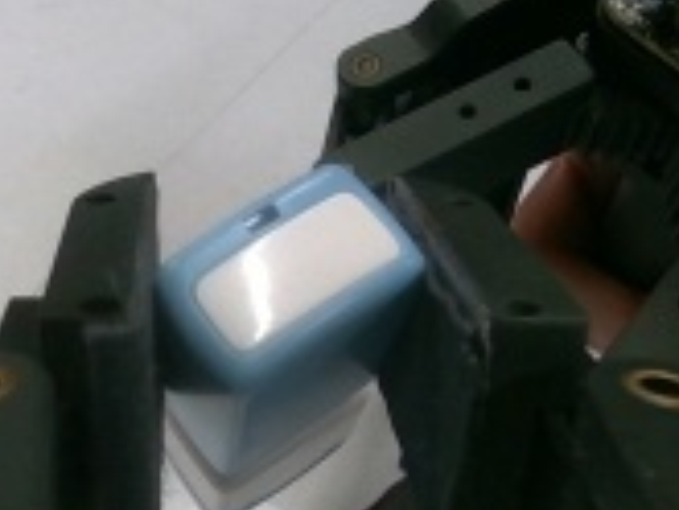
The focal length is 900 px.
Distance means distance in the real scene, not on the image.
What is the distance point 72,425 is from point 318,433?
0.045 metres

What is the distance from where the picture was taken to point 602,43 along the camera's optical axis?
0.155 metres

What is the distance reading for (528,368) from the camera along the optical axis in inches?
3.34

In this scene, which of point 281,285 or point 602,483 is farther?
point 281,285

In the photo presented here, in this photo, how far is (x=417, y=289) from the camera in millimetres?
101

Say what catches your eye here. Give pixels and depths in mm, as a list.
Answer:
- small blue-and-white block (294, 285): 97 mm

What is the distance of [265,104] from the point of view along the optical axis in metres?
0.346

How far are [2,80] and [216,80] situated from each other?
0.266 feet

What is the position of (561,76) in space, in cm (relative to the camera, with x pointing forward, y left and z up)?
(15.0, -3.4, 2.8)

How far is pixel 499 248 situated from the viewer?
9.7 centimetres

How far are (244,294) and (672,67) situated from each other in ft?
0.280

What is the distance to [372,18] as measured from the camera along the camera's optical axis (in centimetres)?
41.7

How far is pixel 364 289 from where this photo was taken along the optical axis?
98 mm

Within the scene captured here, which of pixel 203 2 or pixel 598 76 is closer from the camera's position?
pixel 598 76

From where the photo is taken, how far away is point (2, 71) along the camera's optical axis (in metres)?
0.312

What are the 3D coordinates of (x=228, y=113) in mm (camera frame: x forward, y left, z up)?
(334, 42, 52)

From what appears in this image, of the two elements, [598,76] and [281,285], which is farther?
[598,76]

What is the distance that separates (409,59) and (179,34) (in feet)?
0.737
